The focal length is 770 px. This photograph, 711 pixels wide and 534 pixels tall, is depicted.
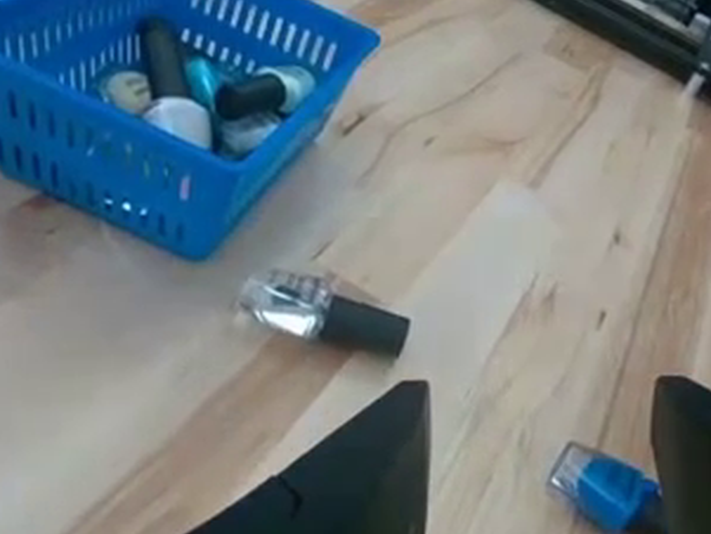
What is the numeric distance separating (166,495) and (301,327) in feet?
0.254

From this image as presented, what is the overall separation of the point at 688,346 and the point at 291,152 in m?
0.213

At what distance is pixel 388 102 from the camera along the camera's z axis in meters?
0.452

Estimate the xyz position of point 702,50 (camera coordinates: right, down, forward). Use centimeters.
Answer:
(32.4, -20.3, 67.3)

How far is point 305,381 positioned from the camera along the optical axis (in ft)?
0.919

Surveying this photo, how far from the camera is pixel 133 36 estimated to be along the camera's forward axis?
38.0 centimetres

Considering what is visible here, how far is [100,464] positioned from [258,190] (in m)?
0.130

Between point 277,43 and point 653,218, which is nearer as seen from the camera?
point 277,43

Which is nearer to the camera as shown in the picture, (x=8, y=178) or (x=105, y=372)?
(x=105, y=372)

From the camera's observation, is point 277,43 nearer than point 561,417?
No

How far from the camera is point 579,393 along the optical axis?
0.315 meters

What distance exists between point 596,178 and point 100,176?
0.299 meters

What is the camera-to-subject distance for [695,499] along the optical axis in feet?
0.277

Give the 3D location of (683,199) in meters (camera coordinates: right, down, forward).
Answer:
(0.218, -0.045, 0.481)

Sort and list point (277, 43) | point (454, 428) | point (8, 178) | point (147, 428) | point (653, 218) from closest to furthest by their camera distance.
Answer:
point (147, 428)
point (454, 428)
point (8, 178)
point (277, 43)
point (653, 218)

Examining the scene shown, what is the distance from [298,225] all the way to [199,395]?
0.105m

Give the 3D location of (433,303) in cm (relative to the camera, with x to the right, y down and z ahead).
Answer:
(3.5, 1.6, 33.1)

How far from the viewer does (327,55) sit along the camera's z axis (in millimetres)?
378

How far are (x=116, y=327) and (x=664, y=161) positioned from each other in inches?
15.55

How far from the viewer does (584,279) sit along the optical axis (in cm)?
37.8

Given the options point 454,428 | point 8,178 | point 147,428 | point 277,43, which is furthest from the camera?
point 277,43

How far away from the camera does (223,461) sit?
0.812ft

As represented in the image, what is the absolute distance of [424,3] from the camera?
0.593 meters
